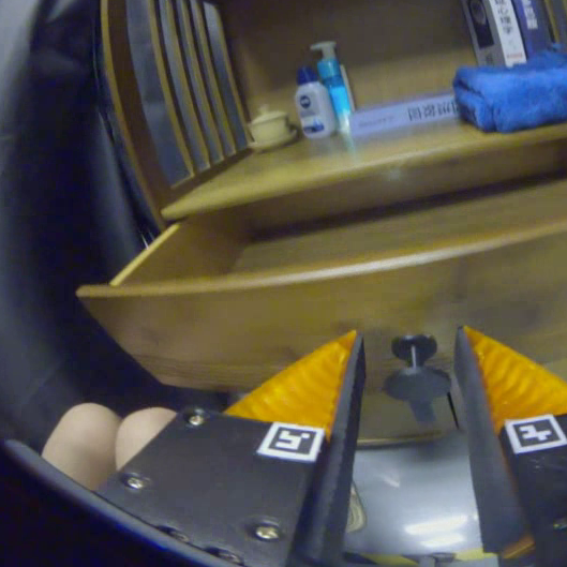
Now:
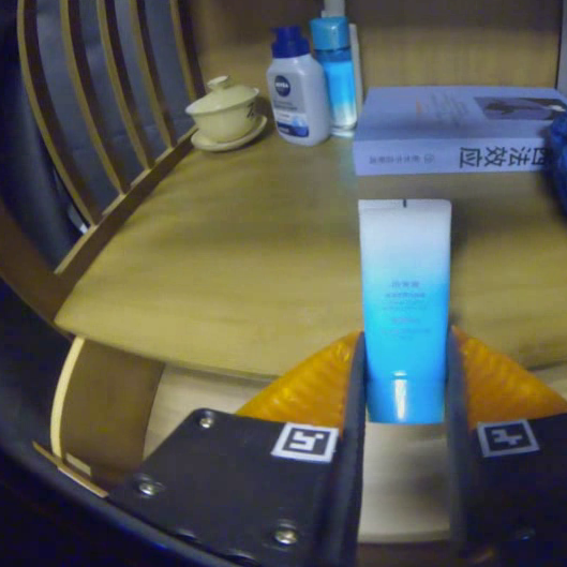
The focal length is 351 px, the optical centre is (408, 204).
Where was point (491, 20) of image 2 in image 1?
[425, 49]
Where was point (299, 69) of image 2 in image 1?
[314, 89]
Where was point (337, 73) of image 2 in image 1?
[336, 94]
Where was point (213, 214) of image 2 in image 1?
[271, 160]
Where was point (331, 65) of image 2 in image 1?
[333, 89]
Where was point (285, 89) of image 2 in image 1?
[307, 103]
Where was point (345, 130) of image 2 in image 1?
[345, 128]
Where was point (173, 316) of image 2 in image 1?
[249, 182]
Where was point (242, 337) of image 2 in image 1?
[290, 175]
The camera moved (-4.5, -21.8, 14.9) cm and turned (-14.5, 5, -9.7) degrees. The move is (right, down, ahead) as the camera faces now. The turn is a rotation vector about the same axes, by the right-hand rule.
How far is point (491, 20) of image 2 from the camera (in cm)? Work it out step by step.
Match in image 1: (425, 49)
Lens distortion: too large to triangulate
Depth ≈ 35.2 cm
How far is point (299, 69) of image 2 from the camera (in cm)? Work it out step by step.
Match in image 1: (314, 89)
Lens distortion: too large to triangulate
Depth ≈ 29.0 cm
